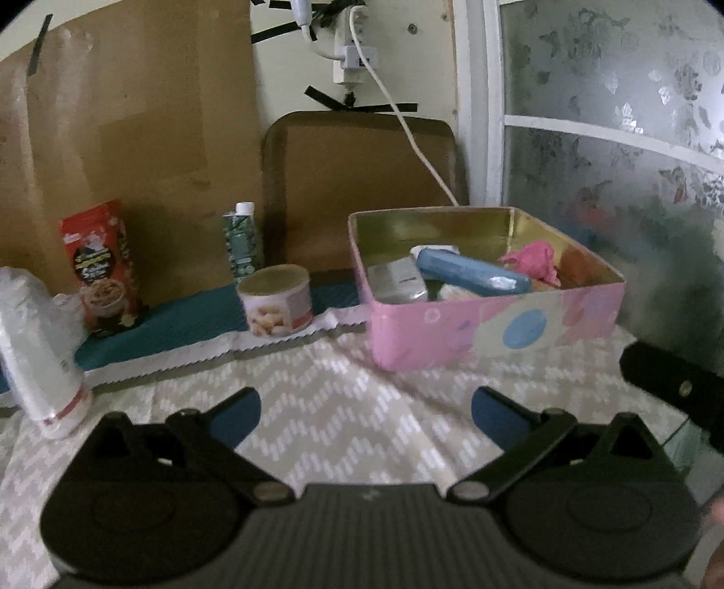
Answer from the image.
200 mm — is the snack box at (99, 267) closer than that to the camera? No
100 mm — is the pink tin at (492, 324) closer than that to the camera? No
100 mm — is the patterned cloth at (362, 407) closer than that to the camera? No
